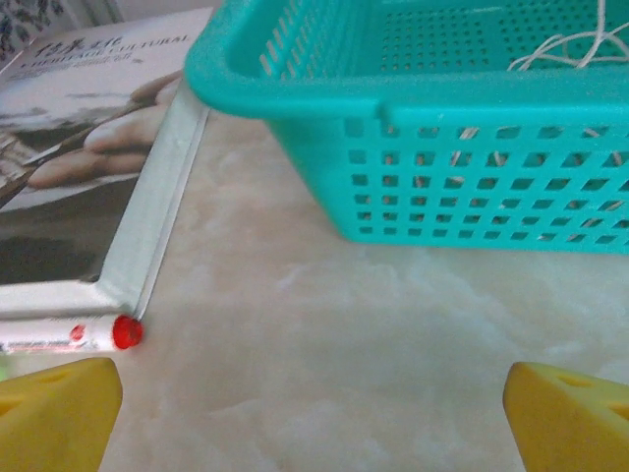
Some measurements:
Q: Sideways distance, fingertips to the teal basket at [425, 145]?
A: 33 mm right
Q: Hey, is the white marker within 57 mm of your fingertips right now? Write 1 for yes and 0 for no.
A: 0
Q: Give the along-axis distance from the fingertip plane to the teal basket.
A: 46 mm
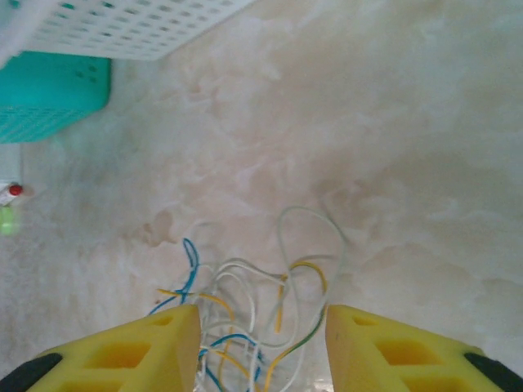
Q: Sideways distance, fingertips to the teal basket at [50, 91]?
A: 172 mm left
Q: Hey, is the white basket at [113, 28] within 400 mm of your fingertips right now? Write 1 for yes and 0 for no.
A: 1
Q: Give the along-axis distance from the fingertip plane to the teal basket at [50, 91].
A: 203 mm
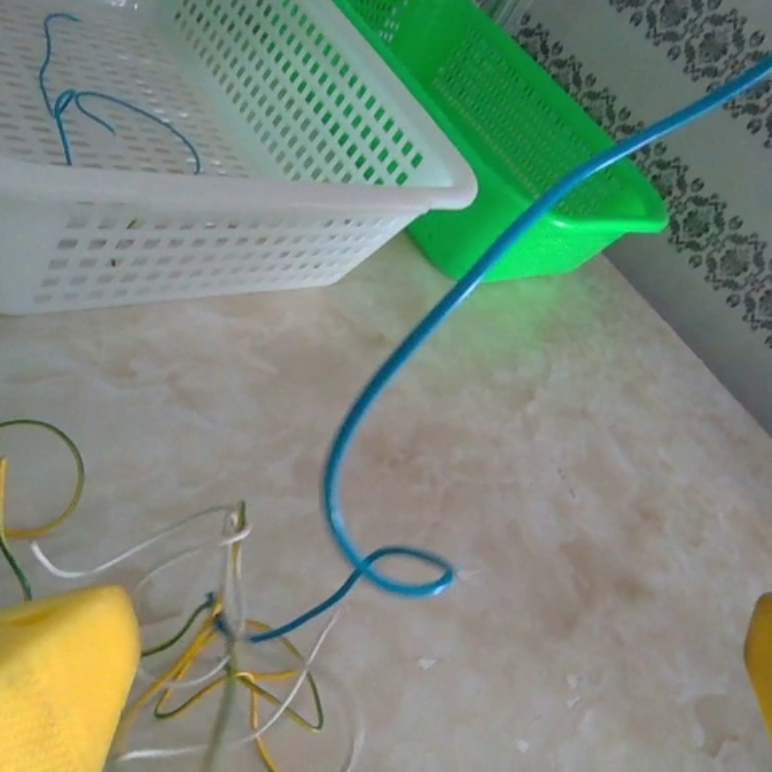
Q: Sideways distance, fingertips to the white basket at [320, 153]?
A: 77 mm left
Q: Give the along-axis distance from the fingertip plane to the white basket.
A: 355 mm
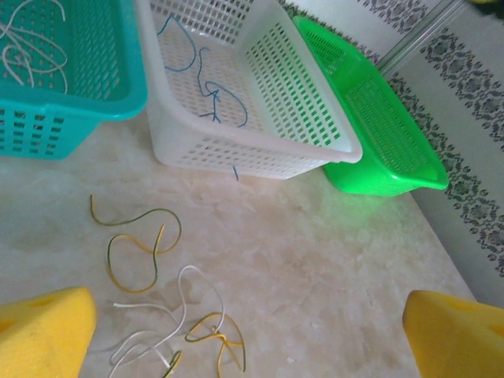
Q: Sideways distance, fingertips to the teal basket at [44, 121]?
A: 135 mm left
Q: Give the along-axis distance from the fingertip plane to the teal basket at [44, 121].
A: 132 mm
